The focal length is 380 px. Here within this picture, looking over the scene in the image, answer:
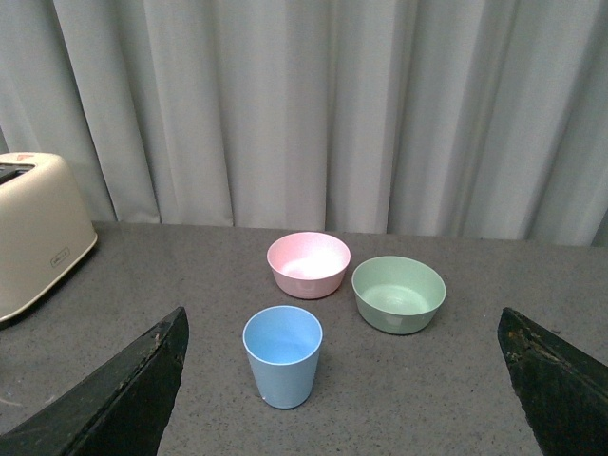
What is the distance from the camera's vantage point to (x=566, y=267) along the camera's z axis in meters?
0.60

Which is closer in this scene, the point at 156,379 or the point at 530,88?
the point at 156,379

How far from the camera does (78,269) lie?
0.60 meters

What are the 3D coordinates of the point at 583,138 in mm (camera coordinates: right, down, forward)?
(453, -153, 607)

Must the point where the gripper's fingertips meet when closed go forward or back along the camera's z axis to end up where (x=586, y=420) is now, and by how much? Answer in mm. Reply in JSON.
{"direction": "back", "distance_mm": 28}

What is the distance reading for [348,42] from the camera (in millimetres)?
558

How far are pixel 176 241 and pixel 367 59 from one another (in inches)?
17.06

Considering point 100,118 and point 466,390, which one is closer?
point 466,390

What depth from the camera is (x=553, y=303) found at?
0.53 m

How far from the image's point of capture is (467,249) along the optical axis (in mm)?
650

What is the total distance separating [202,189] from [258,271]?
0.19m

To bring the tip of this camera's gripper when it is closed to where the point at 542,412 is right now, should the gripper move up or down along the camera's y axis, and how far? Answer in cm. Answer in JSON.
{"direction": "down", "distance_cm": 1.8}

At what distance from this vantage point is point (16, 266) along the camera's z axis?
19.10 inches

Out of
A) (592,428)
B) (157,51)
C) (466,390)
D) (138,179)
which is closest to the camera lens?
(592,428)

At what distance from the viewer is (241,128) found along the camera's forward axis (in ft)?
2.05

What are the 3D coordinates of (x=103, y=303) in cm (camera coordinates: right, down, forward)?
(-28.4, 10.0, 53.0)

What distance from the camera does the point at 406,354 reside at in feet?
1.47

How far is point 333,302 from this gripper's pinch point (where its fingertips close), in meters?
0.44

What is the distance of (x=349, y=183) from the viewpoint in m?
0.67

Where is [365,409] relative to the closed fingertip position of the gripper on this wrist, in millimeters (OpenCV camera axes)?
(54, 160, 286)

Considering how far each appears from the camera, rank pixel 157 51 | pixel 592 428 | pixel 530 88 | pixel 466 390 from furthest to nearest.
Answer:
1. pixel 530 88
2. pixel 157 51
3. pixel 466 390
4. pixel 592 428

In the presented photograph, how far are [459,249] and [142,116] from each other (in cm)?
58.3

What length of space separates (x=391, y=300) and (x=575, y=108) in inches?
16.82

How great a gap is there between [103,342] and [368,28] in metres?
0.55

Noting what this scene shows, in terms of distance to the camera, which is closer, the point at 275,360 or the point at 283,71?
the point at 275,360

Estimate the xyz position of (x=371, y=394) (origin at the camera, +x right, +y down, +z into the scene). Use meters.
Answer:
(0.072, 0.173, 0.402)

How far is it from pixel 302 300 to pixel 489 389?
251mm
